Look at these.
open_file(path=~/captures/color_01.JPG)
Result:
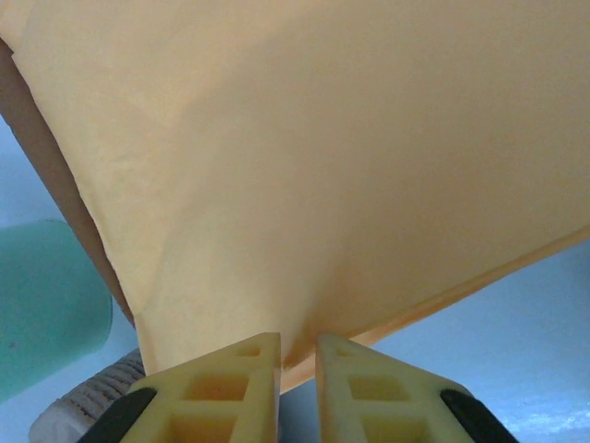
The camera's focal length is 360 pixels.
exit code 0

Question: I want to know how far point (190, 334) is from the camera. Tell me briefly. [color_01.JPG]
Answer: Estimated at 13.8 cm.

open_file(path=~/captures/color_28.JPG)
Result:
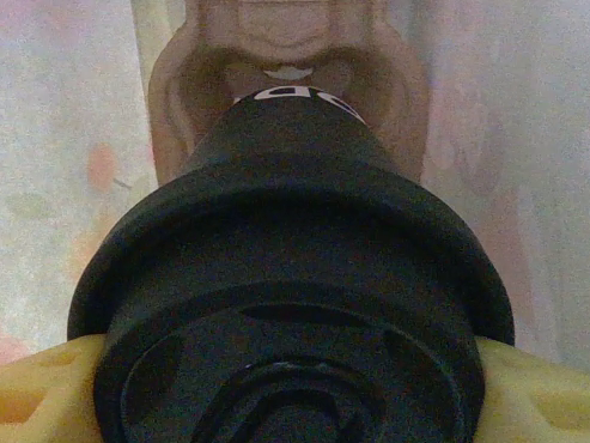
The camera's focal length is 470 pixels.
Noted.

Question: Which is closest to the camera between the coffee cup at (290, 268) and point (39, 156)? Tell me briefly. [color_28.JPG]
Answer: The coffee cup at (290, 268), by the look of it.

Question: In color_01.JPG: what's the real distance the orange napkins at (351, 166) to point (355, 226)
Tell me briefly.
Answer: Around 1.9 cm.

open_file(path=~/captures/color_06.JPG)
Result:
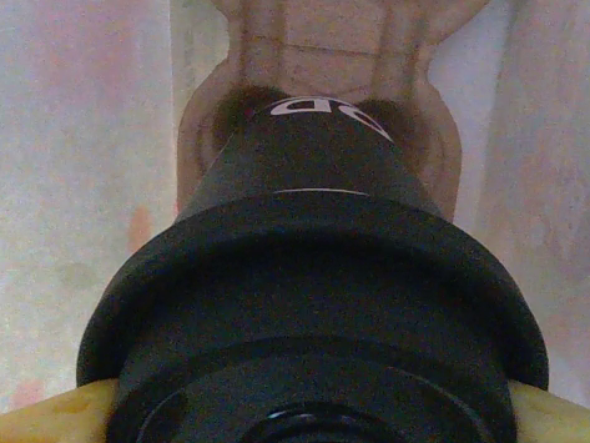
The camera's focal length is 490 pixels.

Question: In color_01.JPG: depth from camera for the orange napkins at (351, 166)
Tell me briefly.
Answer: About 11.4 cm.

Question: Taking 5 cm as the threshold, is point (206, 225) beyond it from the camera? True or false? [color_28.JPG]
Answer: True.

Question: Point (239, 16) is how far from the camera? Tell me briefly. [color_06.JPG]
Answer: Around 16.6 cm.

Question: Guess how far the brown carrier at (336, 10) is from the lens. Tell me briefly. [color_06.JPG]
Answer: 16.7 cm from the camera.

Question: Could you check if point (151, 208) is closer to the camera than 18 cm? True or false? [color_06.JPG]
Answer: False.

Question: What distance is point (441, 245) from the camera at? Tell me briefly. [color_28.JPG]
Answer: 8.2 cm.

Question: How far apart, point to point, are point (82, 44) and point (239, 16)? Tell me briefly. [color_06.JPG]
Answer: Around 8.5 cm.

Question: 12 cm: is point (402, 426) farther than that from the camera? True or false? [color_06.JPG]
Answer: False.

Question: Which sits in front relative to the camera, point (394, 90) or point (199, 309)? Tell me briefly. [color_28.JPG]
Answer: Point (199, 309).

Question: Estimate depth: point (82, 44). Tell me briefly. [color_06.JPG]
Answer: 21.0 cm.

